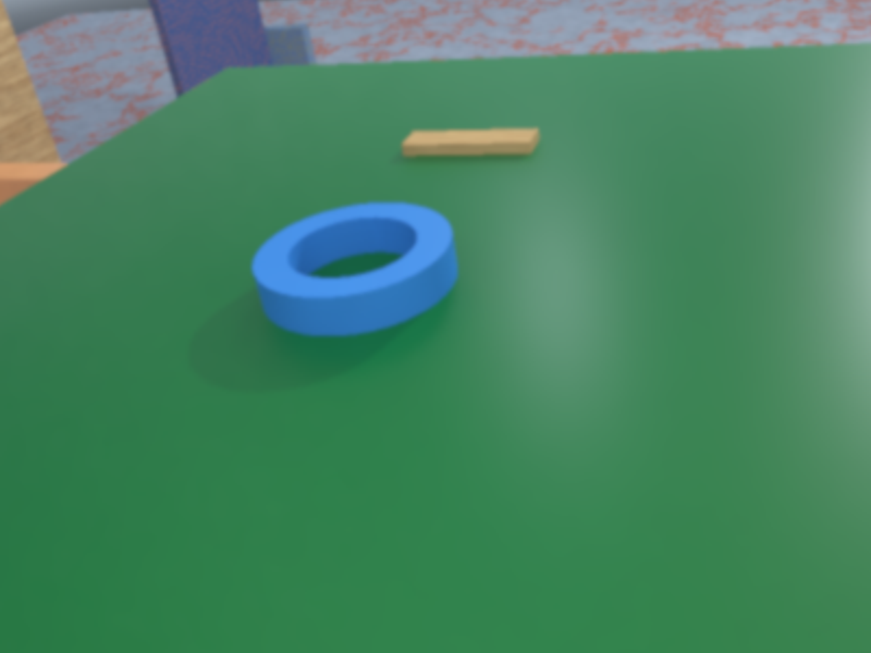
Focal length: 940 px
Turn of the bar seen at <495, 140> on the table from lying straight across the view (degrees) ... 18
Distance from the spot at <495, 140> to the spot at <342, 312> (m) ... 0.256
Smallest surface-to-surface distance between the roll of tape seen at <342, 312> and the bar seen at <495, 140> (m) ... 0.137
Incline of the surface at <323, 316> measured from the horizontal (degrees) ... 90
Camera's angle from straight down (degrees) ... 59
